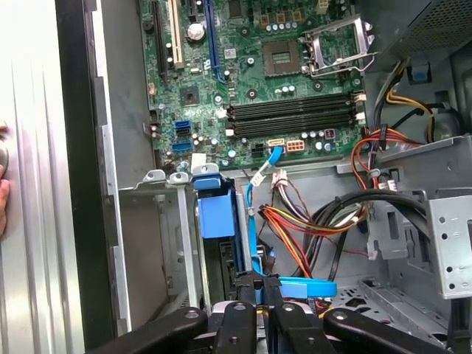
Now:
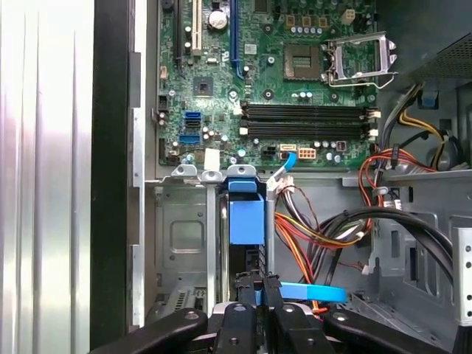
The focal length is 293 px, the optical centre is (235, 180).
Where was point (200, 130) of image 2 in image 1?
[190, 137]
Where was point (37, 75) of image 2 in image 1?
[45, 108]
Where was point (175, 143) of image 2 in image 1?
[168, 152]
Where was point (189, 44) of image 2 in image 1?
[171, 59]
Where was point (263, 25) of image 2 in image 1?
[240, 29]
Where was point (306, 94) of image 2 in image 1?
[288, 88]
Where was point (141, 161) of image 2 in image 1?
[113, 172]
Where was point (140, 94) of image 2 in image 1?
[106, 113]
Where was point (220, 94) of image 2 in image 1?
[206, 100]
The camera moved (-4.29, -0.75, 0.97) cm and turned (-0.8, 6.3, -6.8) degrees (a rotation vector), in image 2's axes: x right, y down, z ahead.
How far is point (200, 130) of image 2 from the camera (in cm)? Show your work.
Same point in image 1: (190, 137)
Lens distortion: small
Corrected for the turn = (190, 137) rotated by (0.8, -6.3, 6.8) degrees = (162, 125)
Shift in x = 162 − 200 = -38 px
Pixels from centre = 162 − 235 = -73 px
Depth = (focal length × move right − pixels from centre × move ahead) ÷ shift = (293 × (-4.29) − (-73) × 0.97) ÷ (-38) = (-1256.97 − (-70.81)) ÷ (-38) = -1186.16 ÷ (-38) = 31.2 cm
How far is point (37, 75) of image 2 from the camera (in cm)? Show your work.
Same point in image 1: (45, 108)
Lens distortion: small
Corrected for the turn = (45, 108) rotated by (0.8, -6.3, 6.8) degrees = (6, 72)
Shift in x = 6 − 37 = -31 px
Pixels from centre = 6 − 235 = -229 px
Depth = (focal length × move right − pixels from centre × move ahead) ÷ shift = (293 × (-4.29) − (-229) × 0.97) ÷ (-31) = (-1256.97 − (-222.13)) ÷ (-31) = -1034.84 ÷ (-31) = 33.4 cm
